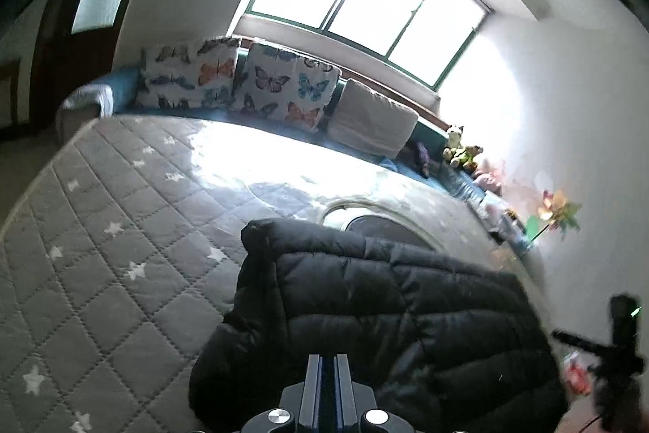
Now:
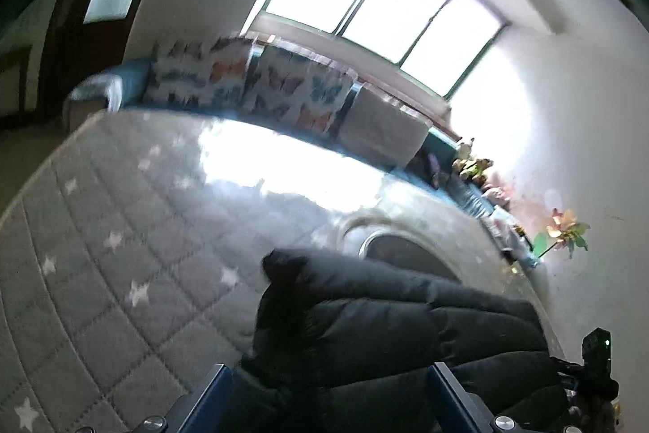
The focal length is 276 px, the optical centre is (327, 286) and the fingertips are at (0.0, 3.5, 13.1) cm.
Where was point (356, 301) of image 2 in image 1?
[316, 255]
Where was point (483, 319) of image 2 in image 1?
[449, 279]
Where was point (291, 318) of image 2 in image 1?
[261, 274]
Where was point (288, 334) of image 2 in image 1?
[259, 287]
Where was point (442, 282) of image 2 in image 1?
[409, 248]
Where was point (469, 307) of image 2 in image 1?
[435, 269]
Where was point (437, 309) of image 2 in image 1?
[399, 267]
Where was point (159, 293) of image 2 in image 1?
[154, 270]
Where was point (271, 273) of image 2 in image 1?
[247, 242]
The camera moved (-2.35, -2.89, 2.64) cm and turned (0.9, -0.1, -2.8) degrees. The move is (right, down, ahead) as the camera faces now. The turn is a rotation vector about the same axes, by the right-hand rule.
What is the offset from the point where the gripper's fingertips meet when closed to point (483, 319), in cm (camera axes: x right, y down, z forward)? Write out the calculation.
Match in image 1: (449, 279)
Lens distortion: too large to triangulate
Estimated depth ≈ 26.6 cm
Right of the camera ≈ 17.0 cm
Down from the camera ≈ 3.6 cm
Offset = (right, down, depth) - fingertips = (17.0, 3.6, 26.6) - (0.0, 3.5, 13.1) = (17.0, 0.1, 13.5) cm
Between the fingers? no
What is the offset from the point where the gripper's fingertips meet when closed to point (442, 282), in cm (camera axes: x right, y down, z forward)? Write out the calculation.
Match in image 1: (409, 248)
Lens distortion: too large to triangulate
Estimated depth ≈ 27.3 cm
Right of the camera ≈ 12.0 cm
Down from the camera ≈ -0.3 cm
Offset = (right, down, depth) - fingertips = (12.0, -0.3, 27.3) - (0.0, 3.5, 13.1) = (12.0, -3.8, 14.2) cm
Between the fingers? no
